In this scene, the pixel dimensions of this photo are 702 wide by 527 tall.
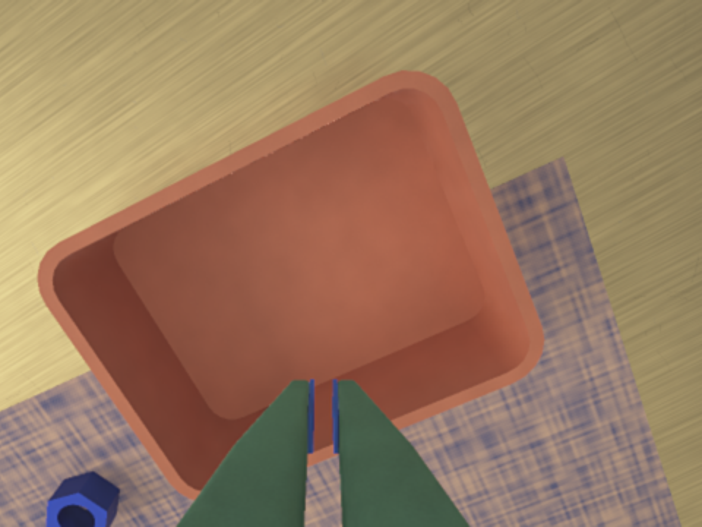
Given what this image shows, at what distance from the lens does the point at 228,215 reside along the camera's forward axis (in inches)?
10.28

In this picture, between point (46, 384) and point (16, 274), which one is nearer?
point (16, 274)

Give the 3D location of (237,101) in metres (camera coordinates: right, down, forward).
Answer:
(-0.062, -0.088, 0.247)

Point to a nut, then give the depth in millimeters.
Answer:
[84,494], 289 millimeters

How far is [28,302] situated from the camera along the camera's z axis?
27.1 centimetres

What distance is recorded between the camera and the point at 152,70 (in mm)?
240

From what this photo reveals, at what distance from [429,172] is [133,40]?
0.173 meters

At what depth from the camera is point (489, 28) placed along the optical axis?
24.6 cm

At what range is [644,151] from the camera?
269 mm

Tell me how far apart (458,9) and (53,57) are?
214mm

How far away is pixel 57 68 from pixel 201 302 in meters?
0.148

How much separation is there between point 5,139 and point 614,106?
0.336 meters

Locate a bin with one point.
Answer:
(302, 281)

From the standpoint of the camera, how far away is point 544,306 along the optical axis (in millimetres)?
291

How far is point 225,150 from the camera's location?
254 millimetres

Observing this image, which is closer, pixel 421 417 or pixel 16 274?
pixel 421 417

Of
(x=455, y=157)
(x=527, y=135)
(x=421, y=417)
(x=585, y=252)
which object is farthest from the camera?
(x=585, y=252)

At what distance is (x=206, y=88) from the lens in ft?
0.802

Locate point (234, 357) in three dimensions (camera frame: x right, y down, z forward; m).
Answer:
(-0.073, 0.059, 0.286)
